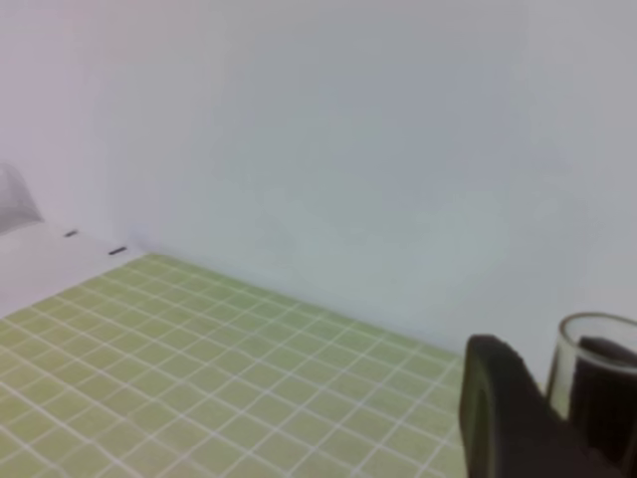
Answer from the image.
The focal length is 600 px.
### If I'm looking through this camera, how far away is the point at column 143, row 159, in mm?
951 millimetres from the camera.

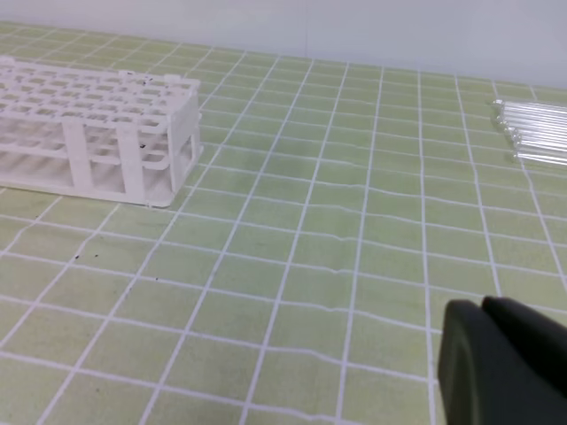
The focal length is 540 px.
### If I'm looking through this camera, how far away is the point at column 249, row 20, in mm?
740 millimetres from the camera.

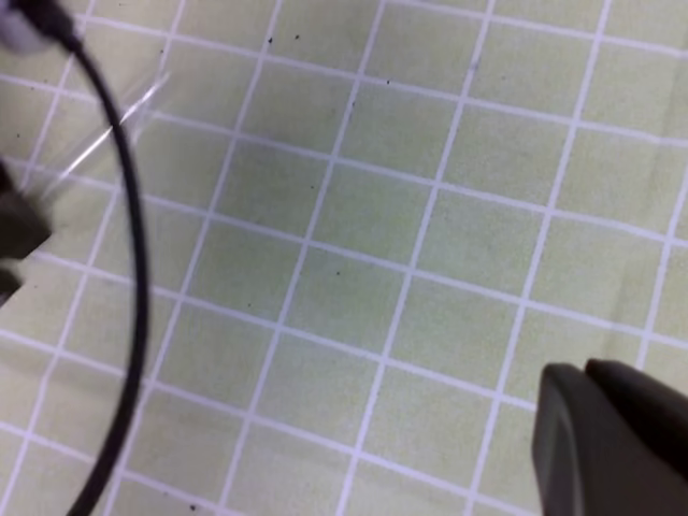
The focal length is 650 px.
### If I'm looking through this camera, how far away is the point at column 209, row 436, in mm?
285 millimetres from the camera.

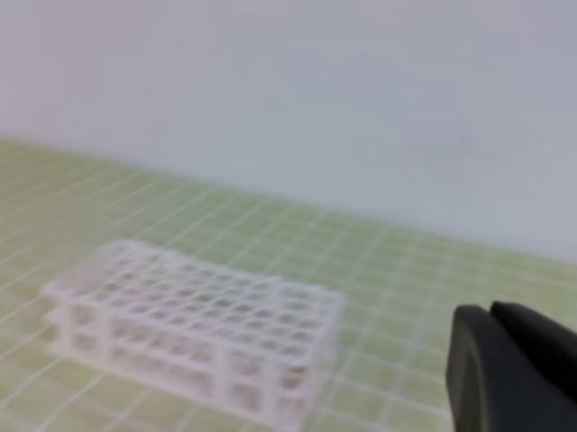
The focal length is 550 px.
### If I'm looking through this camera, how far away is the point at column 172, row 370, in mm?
479 millimetres from the camera.

